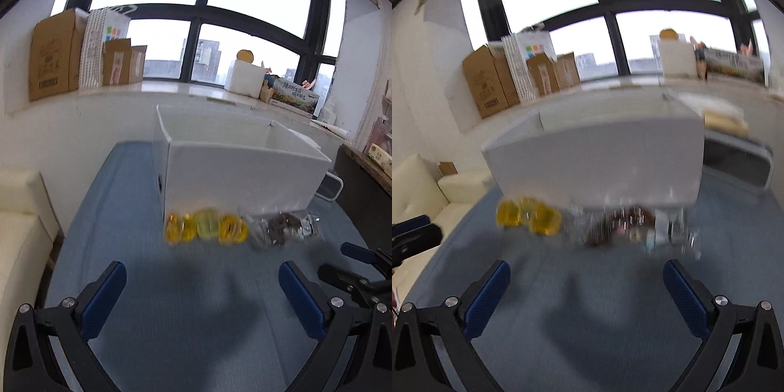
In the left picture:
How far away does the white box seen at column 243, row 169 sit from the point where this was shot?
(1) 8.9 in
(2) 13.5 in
1

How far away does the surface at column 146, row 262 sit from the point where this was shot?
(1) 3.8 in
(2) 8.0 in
2

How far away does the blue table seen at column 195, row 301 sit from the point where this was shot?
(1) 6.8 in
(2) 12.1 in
1

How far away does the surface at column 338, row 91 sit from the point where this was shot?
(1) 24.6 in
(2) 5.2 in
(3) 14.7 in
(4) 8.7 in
1

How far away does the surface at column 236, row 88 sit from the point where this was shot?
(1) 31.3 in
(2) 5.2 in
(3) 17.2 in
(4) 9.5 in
1

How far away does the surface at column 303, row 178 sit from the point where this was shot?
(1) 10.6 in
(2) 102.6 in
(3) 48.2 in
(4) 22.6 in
1

